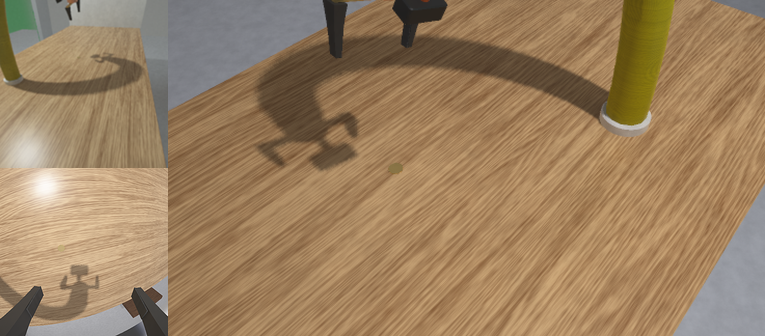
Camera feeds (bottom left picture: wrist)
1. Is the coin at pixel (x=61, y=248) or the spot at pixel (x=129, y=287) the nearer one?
the coin at pixel (x=61, y=248)
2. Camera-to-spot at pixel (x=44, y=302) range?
about 38.7 cm
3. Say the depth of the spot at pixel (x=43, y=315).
about 41.1 cm
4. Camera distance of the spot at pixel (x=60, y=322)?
about 45.6 cm
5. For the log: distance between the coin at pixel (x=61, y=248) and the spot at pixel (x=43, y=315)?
about 38.7 cm
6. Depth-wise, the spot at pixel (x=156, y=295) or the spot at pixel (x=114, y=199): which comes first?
the spot at pixel (x=114, y=199)
